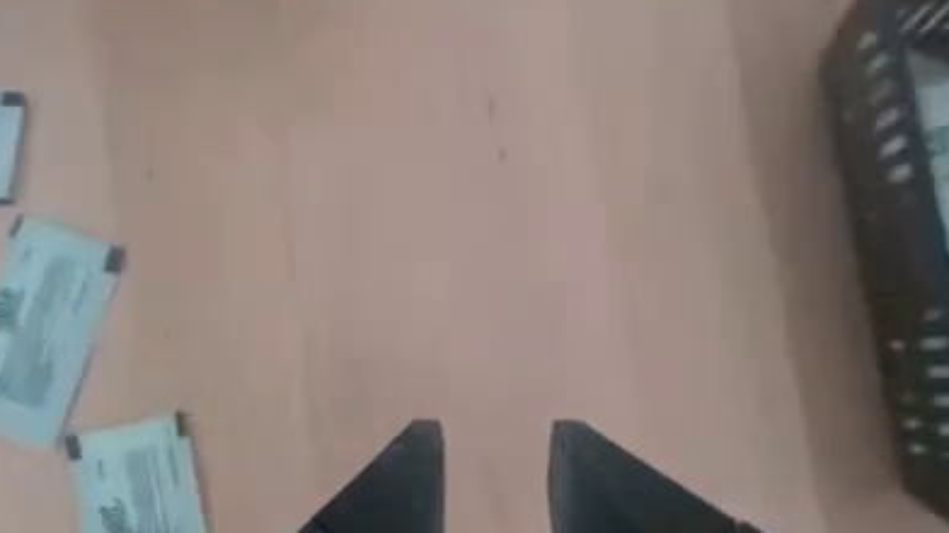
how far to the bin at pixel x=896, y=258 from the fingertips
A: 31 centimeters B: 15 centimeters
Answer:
B
